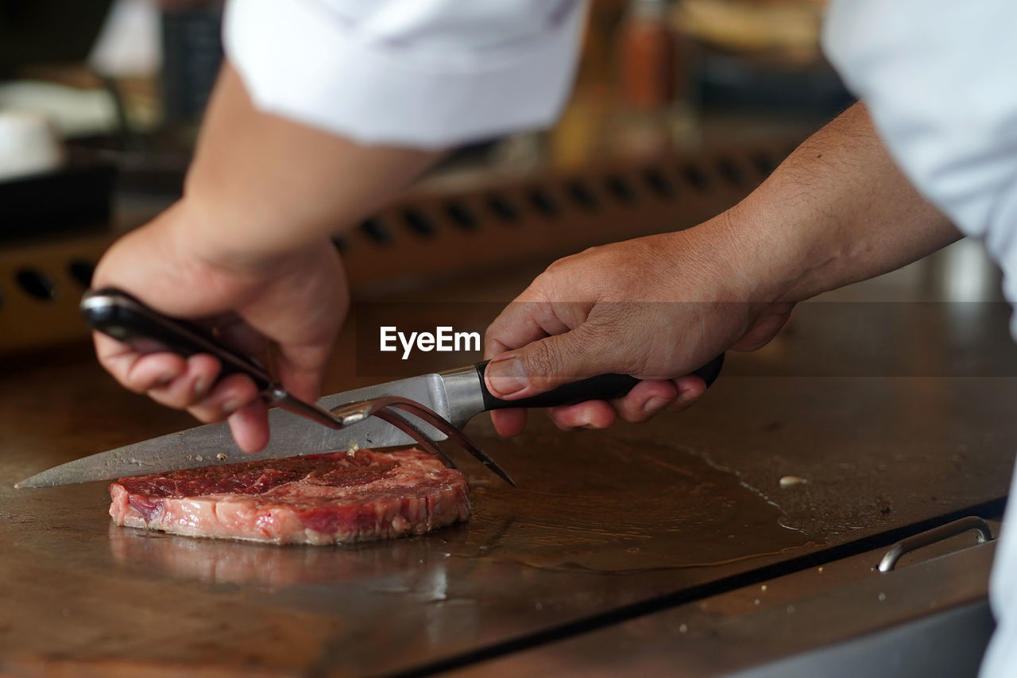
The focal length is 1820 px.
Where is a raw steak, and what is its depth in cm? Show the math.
Pixel: (299, 497)
Opposite edges: (110, 507), (464, 492)
Span in the image = √((464 − 110)² + (507 − 492)²) = 354 px
Physical span ≈ 16.2 cm
Depth = focal length × physical span / span in the image = 1820 × 16.2 / 354 = 83.3 cm
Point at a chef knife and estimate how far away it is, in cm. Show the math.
Pixel: (295, 421)
Opposite edges: (21, 482), (712, 381)
Span in the image = √((712 − 21)² + (482 − 381)²) = 698 px
Physical span ≈ 33.6 cm
Depth = focal length × physical span / span in the image = 1820 × 33.6 / 698 = 87.6 cm
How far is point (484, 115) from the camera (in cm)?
65.3
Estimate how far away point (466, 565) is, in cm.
79.7
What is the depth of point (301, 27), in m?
0.638
